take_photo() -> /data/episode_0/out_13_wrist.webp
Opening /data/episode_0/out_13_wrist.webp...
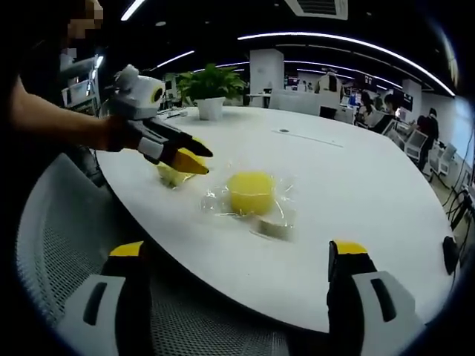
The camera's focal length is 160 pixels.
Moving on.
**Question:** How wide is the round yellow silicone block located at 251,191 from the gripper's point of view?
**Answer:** 0.067 m

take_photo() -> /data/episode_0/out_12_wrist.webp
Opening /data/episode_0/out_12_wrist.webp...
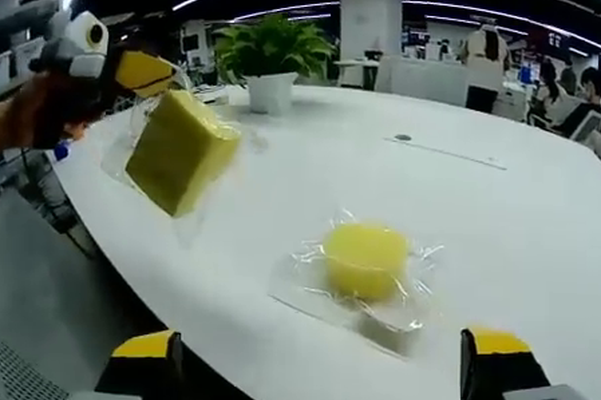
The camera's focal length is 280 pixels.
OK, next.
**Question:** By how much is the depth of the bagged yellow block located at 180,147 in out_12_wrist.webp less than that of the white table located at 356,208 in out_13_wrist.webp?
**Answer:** 0.045 m

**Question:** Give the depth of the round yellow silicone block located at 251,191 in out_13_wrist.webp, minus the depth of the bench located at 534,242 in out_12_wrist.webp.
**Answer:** -0.072 m

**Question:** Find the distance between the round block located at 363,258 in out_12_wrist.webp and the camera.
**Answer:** 0.243 m

